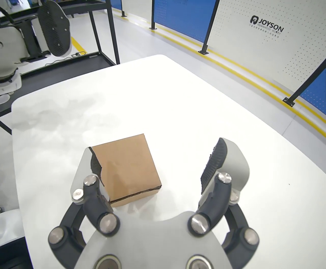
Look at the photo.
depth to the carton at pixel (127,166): 175 mm.
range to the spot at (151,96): 394 mm.
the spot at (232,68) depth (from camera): 1781 mm.
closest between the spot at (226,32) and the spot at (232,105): The spot at (232,105).
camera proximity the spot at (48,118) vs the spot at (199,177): The spot at (199,177).
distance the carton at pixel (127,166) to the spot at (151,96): 276 mm.
